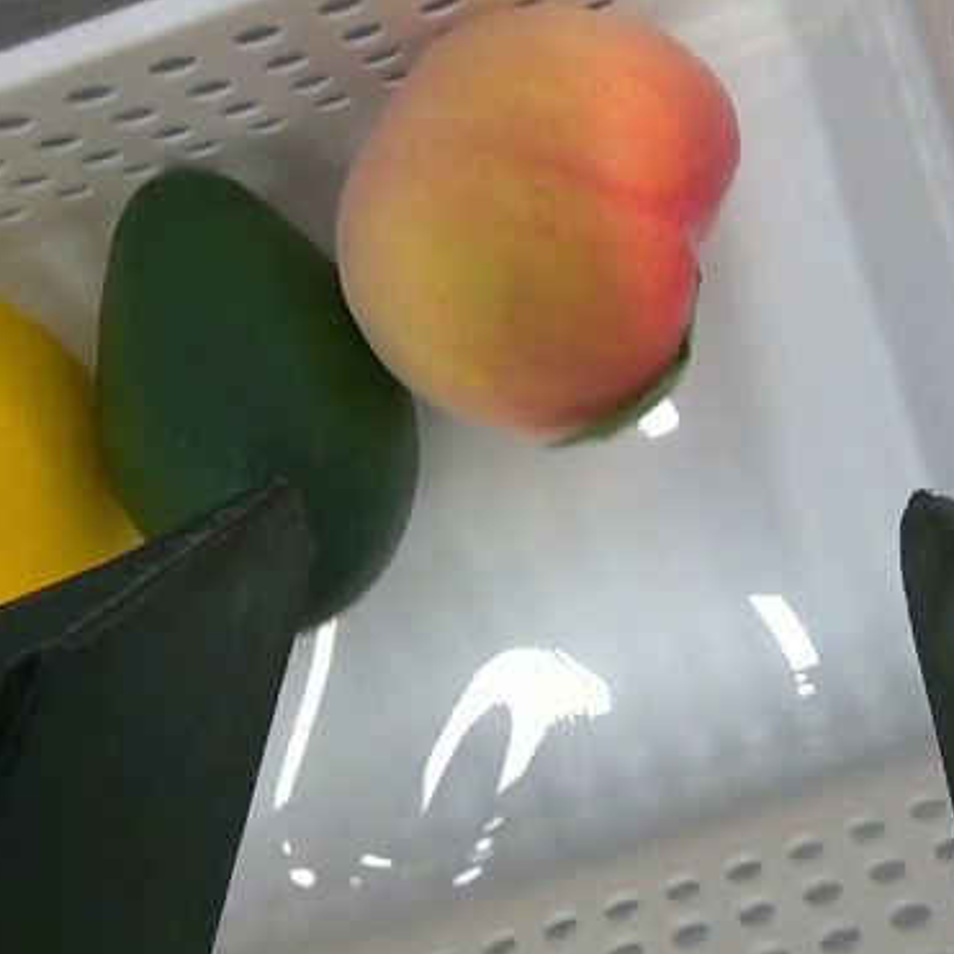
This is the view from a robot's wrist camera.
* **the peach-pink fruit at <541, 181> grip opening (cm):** 6.1
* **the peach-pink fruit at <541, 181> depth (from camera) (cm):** 16.1
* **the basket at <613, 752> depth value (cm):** 24.8
